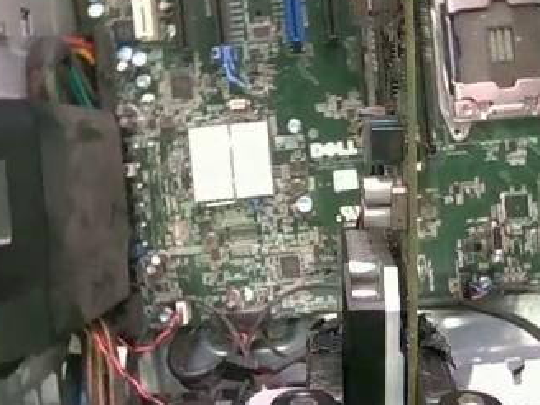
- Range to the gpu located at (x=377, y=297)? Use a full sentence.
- The distance from the camera to the gpu located at (x=377, y=297) is 5.2 inches.
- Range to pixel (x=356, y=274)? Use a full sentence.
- The distance from the camera to pixel (x=356, y=274) is 5.4 inches.
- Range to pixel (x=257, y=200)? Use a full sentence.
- The distance from the camera to pixel (x=257, y=200) is 14.5 inches.
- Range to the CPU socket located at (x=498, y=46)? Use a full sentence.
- The distance from the camera to the CPU socket located at (x=498, y=46) is 13.8 inches.
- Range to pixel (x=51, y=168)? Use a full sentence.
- The distance from the camera to pixel (x=51, y=168) is 10.7 inches.
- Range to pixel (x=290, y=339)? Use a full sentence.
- The distance from the camera to pixel (x=290, y=339) is 14.9 inches.
